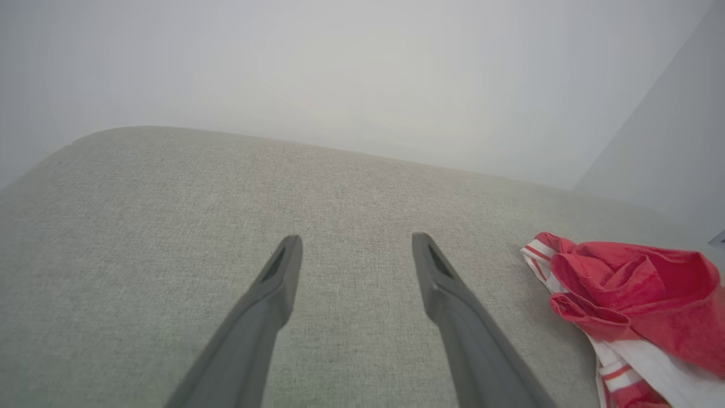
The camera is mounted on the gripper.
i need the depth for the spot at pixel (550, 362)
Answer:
It's roughly 19.1 centimeters from the lens.
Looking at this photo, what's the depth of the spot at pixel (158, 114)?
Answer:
Roughly 52.5 centimeters.
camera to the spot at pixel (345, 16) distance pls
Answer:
It's 45.7 centimeters away.
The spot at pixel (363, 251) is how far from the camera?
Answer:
Around 23.7 centimeters.
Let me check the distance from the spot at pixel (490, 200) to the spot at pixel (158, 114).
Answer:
Roughly 60.2 centimeters in a straight line.
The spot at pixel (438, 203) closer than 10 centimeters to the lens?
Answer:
nope
